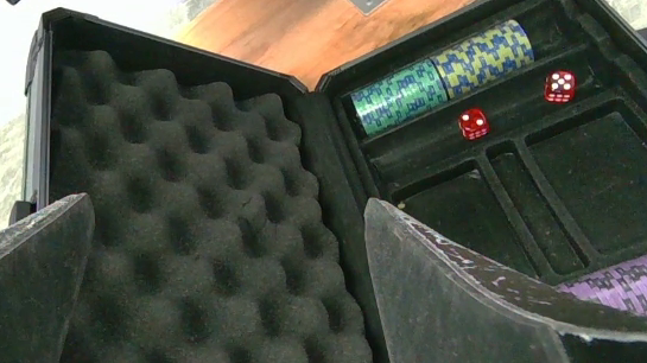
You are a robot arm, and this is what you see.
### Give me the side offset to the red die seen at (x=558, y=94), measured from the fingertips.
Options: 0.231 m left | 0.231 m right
0.231 m right

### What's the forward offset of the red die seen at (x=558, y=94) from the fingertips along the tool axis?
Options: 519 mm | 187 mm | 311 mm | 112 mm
187 mm

